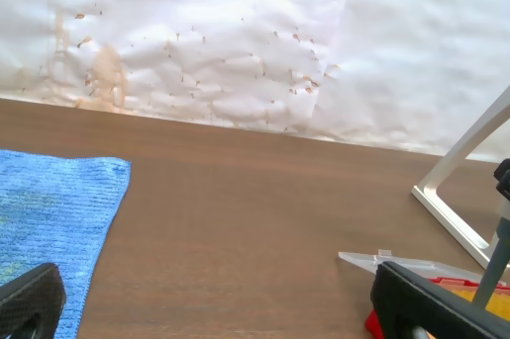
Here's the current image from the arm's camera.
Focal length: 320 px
Question: Work out how far the gripper fingertips are from the blue cloth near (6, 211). I need it in centimeters. Round it. Number only.
Answer: 32

